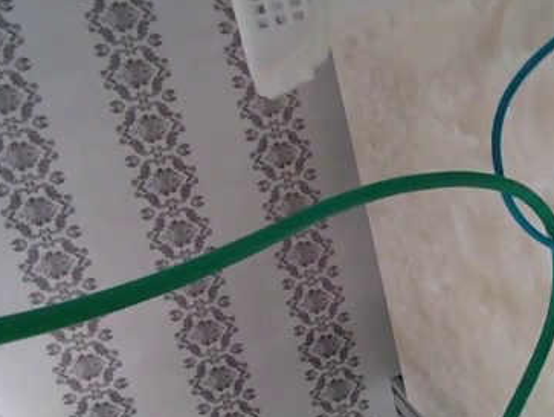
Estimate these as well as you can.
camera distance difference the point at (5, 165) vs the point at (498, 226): 31 centimeters
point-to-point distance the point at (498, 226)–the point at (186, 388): 47 centimeters
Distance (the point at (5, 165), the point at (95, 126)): 10 centimeters
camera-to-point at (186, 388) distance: 71 centimeters
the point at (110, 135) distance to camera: 68 centimeters
